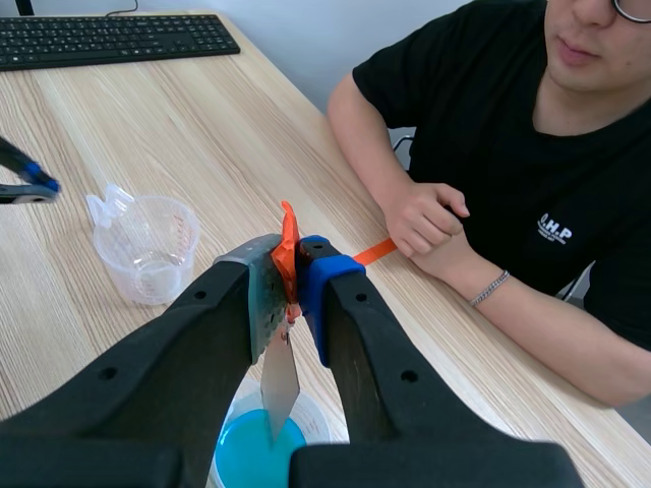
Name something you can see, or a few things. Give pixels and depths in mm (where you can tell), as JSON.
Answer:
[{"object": "blue liquid", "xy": [248, 453], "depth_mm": 350}, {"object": "plate", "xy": [277, 378]}]

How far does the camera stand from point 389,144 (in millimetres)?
621

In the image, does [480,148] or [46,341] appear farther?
[480,148]

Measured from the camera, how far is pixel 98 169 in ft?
1.669

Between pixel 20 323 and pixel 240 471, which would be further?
pixel 20 323

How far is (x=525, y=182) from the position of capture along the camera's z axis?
21.36 inches

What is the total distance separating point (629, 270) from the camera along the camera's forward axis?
0.476 meters

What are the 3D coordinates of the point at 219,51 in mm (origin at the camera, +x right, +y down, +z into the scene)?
(-210, -355, 737)

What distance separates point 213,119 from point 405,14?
1.538 ft

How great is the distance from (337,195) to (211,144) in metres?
0.203

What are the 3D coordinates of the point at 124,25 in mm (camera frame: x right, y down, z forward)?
(-363, -379, 689)

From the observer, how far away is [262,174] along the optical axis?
587 millimetres

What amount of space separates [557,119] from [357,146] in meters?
0.272

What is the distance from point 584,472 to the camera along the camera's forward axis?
44.3 centimetres

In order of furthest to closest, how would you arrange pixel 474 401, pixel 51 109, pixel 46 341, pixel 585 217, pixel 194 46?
pixel 194 46
pixel 51 109
pixel 585 217
pixel 474 401
pixel 46 341

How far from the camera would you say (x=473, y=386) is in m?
0.470

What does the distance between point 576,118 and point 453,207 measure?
18.1 centimetres

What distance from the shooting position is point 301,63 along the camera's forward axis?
2.959 feet
